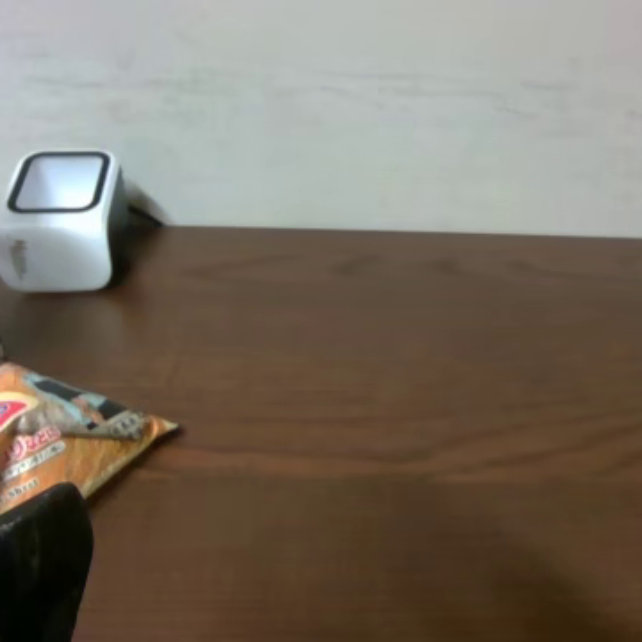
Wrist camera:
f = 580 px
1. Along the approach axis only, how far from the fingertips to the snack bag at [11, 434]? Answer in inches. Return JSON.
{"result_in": 6.2}
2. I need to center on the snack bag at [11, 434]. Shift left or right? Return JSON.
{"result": "left"}
